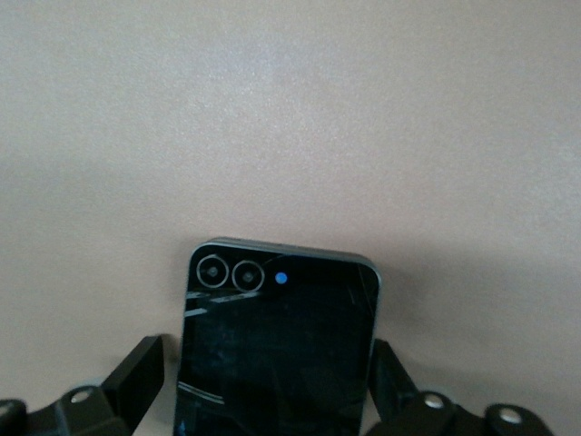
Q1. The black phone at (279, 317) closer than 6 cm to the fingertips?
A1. yes

